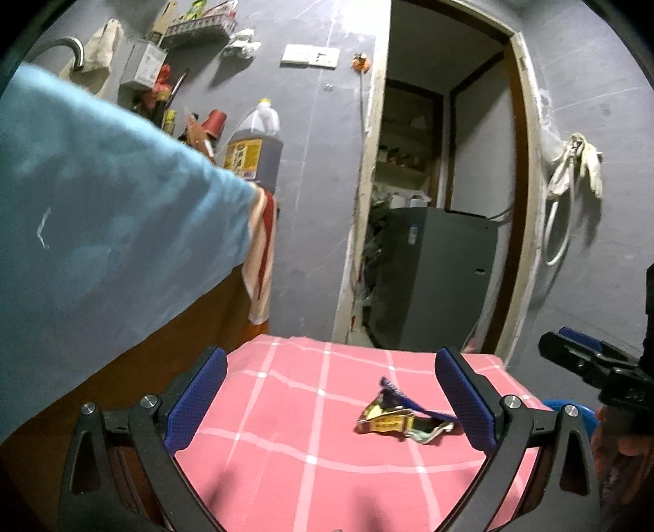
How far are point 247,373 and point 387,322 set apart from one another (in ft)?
3.87

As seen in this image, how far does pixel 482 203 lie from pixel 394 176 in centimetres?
80.2

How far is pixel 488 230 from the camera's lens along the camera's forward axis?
1.11 m

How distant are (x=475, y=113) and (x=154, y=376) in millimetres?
2059

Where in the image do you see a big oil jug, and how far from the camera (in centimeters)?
(256, 147), 47.0 centimeters

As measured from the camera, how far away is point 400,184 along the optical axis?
191.0cm

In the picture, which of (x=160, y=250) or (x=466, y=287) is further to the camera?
(x=466, y=287)

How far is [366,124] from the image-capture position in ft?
2.06

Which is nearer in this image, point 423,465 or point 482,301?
point 423,465

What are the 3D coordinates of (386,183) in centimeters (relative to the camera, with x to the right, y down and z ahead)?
(46.6, -74.9, 190.3)

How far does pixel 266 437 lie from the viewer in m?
0.19

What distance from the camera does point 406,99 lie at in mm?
1738

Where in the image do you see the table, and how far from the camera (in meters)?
(286, 471), 0.159 meters

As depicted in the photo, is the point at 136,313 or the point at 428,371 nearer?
the point at 136,313

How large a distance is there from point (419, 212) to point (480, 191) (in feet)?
2.10

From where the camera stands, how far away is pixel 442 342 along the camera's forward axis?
3.921ft

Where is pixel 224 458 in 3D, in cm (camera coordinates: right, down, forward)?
(-8.6, 15.0, 15.3)

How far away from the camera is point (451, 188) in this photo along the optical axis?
1711 millimetres

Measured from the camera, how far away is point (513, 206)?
832 millimetres
